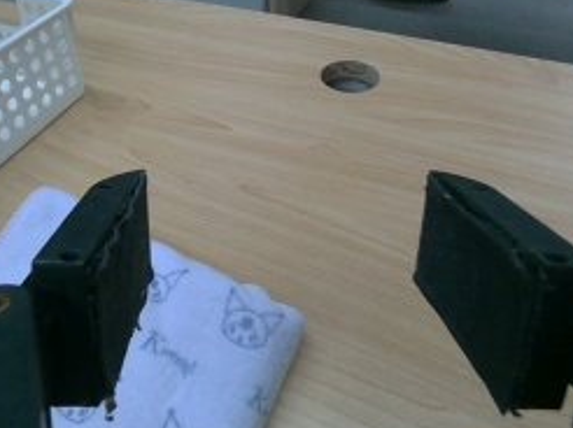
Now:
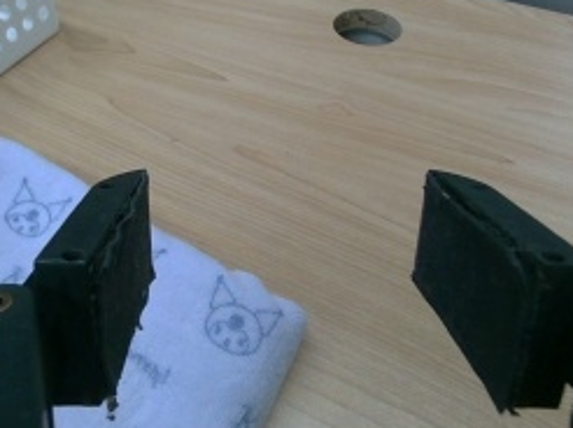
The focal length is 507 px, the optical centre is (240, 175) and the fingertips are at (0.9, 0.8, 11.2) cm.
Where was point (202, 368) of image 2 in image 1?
[221, 360]
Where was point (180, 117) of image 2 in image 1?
[192, 162]
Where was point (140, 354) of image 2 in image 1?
[172, 351]
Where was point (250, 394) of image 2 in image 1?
[260, 377]
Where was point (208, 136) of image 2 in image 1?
[216, 177]
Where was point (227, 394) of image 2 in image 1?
[242, 378]
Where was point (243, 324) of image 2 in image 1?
[252, 324]
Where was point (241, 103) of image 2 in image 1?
[243, 148]
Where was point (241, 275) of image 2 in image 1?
[249, 287]
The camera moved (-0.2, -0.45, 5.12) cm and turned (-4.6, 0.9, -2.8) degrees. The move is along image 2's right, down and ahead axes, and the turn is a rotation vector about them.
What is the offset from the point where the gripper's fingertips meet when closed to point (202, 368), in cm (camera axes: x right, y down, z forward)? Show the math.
Same point in image 1: (221, 360)
Lens distortion: small
Without the rotation = (221, 360) rotated by (4.6, -0.9, 2.8) degrees = (206, 314)
Shift in y = 314 − 368 = -54 px
Pixels from centre = 314 − 175 = 139 px
Depth = (focal length × move down − pixels from centre × move ahead) ÷ shift = (507 × (-0.45) − 139 × 5.12) ÷ (-54) = (-228.15 − 711.68) ÷ (-54) = -939.83 ÷ (-54) = 17.4 cm
Right of the camera = (x − centre x) × depth ÷ focal length = (202 − 240) × 17.4 ÷ 507 = -1.3 cm
Down from the camera = (y − centre y) × depth ÷ focal length = (368 − 175) × 17.4 ÷ 507 = 6.6 cm
From the fingertips = (right, down, depth) − fingertips = (-1.3, 6.6, 17.4) − (0.9, 0.8, 11.2) = (-2.2, 5.8, 6.2) cm
Between the fingers? no
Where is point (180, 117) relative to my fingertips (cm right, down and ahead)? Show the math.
Same point in image 1: (192, 162)
Lens distortion: small
Without the rotation = (192, 162) rotated by (4.6, -0.9, 2.8) degrees = (185, 119)
Shift in x = 185 − 180 = 5 px, too small to triangulate
Estimated depth ≈ 29.9 cm
Right of the camera = (x − centre x) × depth ÷ focal length = (180 − 240) × 29.9 ÷ 507 = -3.5 cm
Down from the camera = (y − centre y) × depth ÷ focal length = (117 − 175) × 29.9 ÷ 507 = -3.4 cm
From the fingertips = (right, down, depth) − fingertips = (-3.5, -3.4, 29.9) − (0.9, 0.8, 11.2) = (-4.4, -4.2, 18.7) cm
Between the fingers? no
